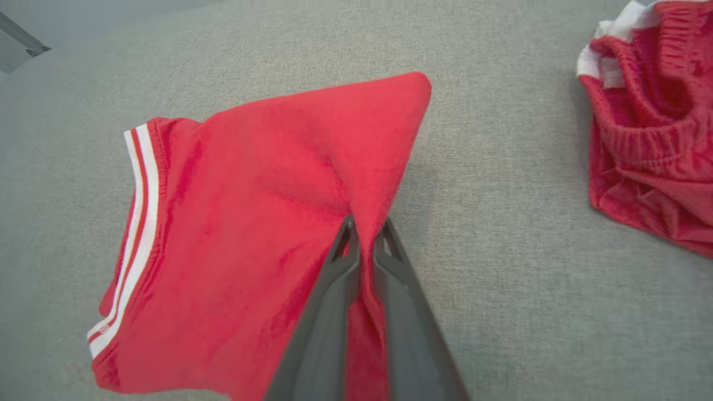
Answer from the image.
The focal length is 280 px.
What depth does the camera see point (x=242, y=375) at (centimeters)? 13.3
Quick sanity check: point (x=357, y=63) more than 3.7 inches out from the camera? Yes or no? yes
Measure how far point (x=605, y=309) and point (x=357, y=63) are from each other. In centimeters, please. 22.7
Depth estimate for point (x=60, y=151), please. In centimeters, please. 26.9
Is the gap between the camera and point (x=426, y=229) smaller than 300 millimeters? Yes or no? yes
